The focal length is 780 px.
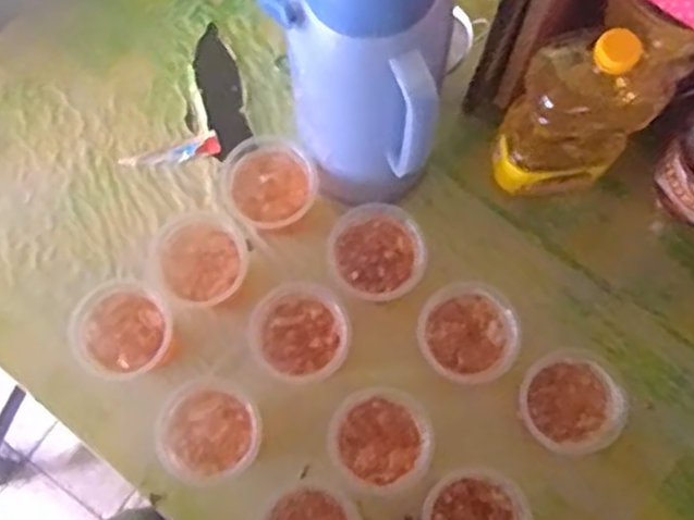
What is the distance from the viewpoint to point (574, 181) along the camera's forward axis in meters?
0.76

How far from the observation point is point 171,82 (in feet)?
2.87

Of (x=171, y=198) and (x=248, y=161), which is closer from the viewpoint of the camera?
(x=248, y=161)

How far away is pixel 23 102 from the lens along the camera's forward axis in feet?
2.84

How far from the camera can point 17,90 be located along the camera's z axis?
869 mm

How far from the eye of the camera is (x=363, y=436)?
688 mm

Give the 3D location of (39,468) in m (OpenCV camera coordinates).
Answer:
(-0.597, 0.406, 1.505)

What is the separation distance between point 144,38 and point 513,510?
63.2 cm

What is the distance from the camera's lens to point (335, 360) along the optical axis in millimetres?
697

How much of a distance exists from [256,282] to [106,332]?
0.16 meters

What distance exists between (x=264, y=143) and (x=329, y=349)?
0.21m

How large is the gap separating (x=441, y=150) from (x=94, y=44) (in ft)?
1.35

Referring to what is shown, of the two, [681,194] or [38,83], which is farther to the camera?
[38,83]

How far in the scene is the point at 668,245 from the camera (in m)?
0.83

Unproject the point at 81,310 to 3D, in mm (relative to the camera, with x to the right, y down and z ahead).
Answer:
(-245, 47, 713)

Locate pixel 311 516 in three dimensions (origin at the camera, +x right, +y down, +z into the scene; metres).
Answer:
(-0.031, 0.220, 0.665)

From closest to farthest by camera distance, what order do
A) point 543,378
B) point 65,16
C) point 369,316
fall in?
1. point 543,378
2. point 369,316
3. point 65,16

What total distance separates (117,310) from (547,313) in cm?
43.7

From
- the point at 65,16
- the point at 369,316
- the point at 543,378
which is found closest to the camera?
the point at 543,378

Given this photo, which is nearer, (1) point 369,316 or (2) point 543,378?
(2) point 543,378

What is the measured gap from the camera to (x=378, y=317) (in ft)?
2.64

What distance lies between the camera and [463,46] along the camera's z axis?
819 millimetres

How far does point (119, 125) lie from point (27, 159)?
107 millimetres
